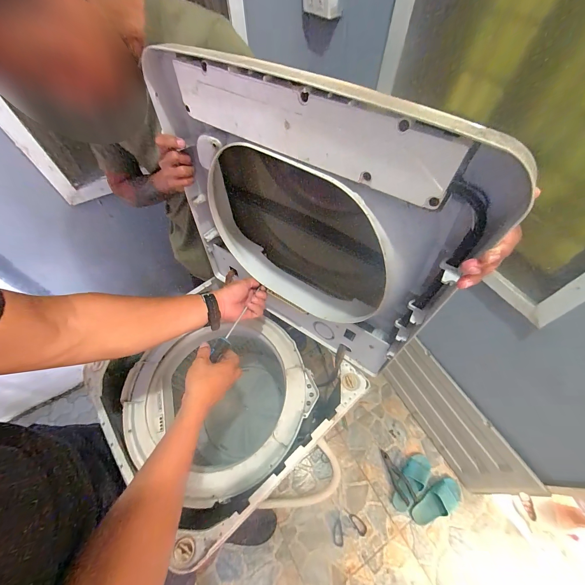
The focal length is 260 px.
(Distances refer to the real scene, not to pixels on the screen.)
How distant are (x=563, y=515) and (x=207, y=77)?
173.5 cm

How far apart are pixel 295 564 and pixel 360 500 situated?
0.334 metres

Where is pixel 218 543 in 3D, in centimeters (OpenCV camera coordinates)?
(-12.8, 43.5, 45.4)

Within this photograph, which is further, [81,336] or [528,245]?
[528,245]

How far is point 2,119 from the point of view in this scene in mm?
617

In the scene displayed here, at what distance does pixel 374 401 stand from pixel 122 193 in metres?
1.314

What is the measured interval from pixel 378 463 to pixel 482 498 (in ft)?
1.390

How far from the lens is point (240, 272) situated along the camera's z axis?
68.4 cm

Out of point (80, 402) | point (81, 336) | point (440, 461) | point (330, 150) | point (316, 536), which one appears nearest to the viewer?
point (330, 150)

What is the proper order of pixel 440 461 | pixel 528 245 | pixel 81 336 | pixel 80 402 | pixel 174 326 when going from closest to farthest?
pixel 81 336, pixel 174 326, pixel 528 245, pixel 440 461, pixel 80 402

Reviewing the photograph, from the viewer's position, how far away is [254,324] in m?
0.728

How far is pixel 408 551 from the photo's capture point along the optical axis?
1.007 meters

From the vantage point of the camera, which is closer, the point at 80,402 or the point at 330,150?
the point at 330,150

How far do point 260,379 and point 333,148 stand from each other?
0.911 metres

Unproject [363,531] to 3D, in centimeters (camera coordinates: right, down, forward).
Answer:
(28.0, 94.7, 103.8)

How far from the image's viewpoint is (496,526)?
3.430 feet

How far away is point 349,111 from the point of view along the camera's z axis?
0.246 m

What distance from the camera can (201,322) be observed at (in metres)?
0.504

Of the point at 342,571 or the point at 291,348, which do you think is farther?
the point at 342,571

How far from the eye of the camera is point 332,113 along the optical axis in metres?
0.258

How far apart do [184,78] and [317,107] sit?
191mm

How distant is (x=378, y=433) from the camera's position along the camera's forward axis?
48.59 inches

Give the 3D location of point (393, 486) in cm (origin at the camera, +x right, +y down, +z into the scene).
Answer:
(43.3, 82.9, 111.9)
